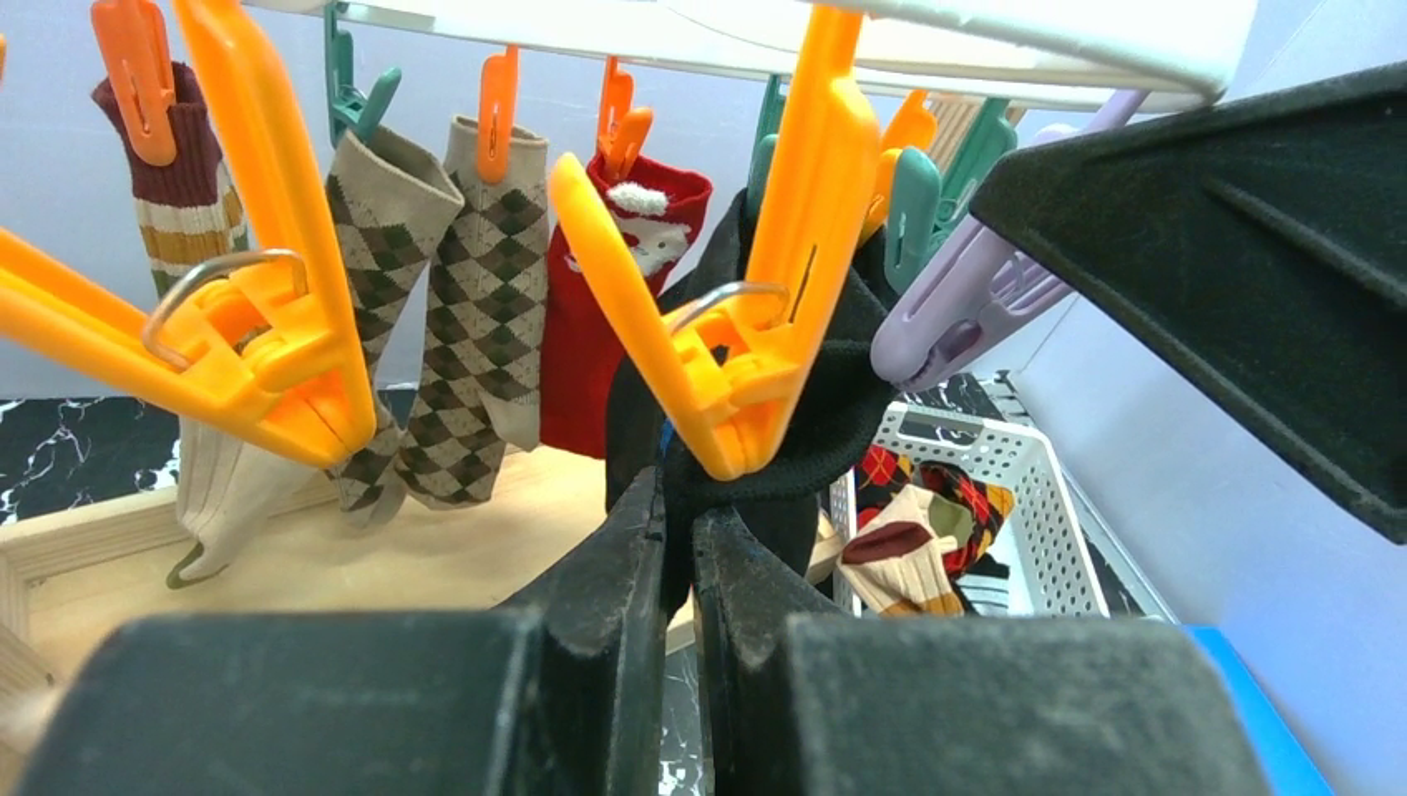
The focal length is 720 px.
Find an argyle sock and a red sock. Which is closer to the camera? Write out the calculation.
Argyle sock: pixel (477, 397), depth: about 43.2 cm
Red sock: pixel (657, 199), depth: about 33.6 cm
Depths: 33.6 < 43.2
Answer: red sock
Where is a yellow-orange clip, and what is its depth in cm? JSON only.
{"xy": [764, 315], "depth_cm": 9.1}
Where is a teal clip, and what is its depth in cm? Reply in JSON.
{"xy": [354, 108], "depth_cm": 32.0}
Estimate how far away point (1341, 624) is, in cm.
62.7
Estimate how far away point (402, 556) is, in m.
0.554
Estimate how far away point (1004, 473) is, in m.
0.740
